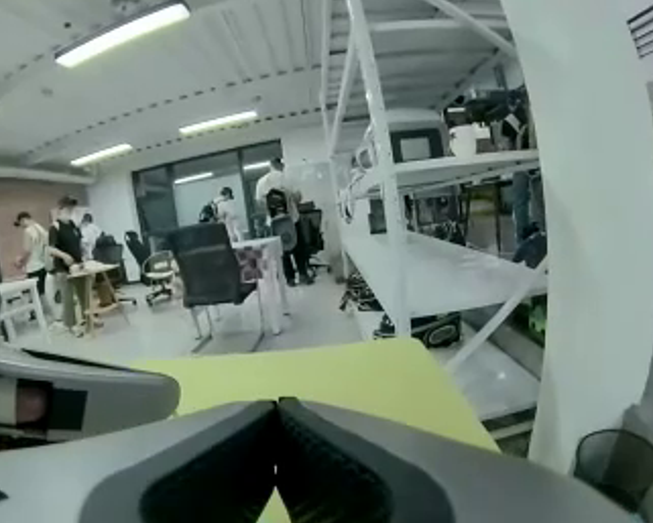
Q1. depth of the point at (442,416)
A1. Roughly 37.1 centimetres.

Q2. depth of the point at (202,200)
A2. Roughly 454.2 centimetres.

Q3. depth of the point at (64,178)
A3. Roughly 395.1 centimetres.

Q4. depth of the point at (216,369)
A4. Roughly 55.7 centimetres.

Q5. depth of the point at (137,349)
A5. Roughly 238.1 centimetres.

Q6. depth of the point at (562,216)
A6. Roughly 71.0 centimetres.

